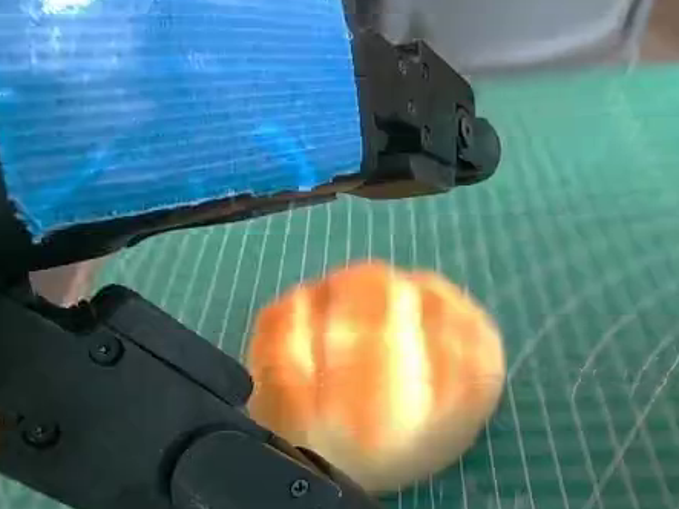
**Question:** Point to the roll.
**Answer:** (376, 367)

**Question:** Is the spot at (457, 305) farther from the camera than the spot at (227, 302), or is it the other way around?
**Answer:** spot at (227, 302)

